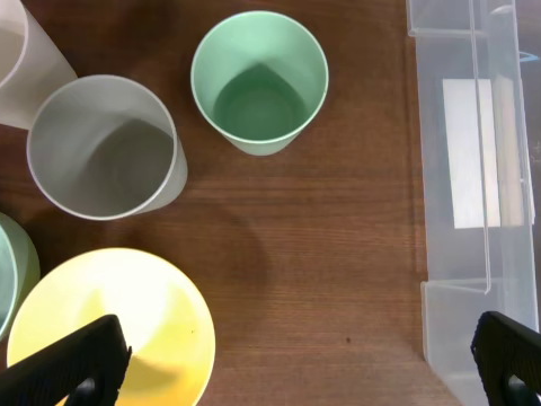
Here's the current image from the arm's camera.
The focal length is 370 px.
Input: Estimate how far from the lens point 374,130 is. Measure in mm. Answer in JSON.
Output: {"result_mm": 293}
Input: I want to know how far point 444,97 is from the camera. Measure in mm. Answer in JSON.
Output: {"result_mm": 295}
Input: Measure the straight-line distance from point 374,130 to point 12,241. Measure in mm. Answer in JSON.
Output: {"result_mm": 262}
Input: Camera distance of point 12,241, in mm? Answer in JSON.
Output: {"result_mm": 237}
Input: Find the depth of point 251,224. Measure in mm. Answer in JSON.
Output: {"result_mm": 285}
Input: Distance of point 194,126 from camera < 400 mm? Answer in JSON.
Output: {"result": true}
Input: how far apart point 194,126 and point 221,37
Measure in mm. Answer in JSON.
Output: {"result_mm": 87}
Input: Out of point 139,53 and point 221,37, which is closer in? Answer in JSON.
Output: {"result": "point 221,37"}
